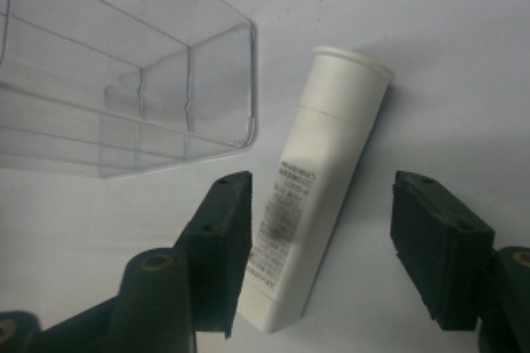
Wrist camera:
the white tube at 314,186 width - 0.9 in
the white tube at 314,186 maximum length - 3.6 in
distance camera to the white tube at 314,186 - 4.4 in
